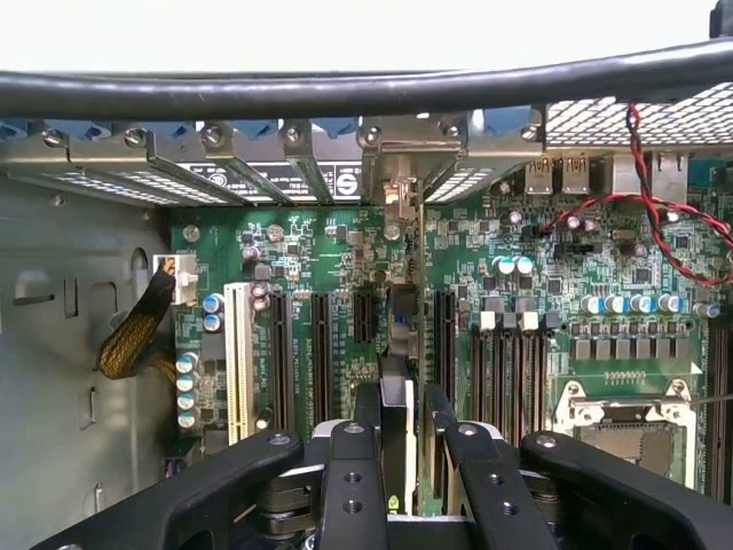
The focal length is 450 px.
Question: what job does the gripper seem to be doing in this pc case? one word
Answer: Assembly

Question: The motherboard at (538, 262) and pixel (54, 382): distance?
Answer: 21.3cm

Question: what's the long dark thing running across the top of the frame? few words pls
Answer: a thick black cable

Question: How far is pixel (306, 258) from pixel (23, 304)?
Answer: 11.9cm

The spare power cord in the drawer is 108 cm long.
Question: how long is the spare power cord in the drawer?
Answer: The spare power cord is 108 cm long.

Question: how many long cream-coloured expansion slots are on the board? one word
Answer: One

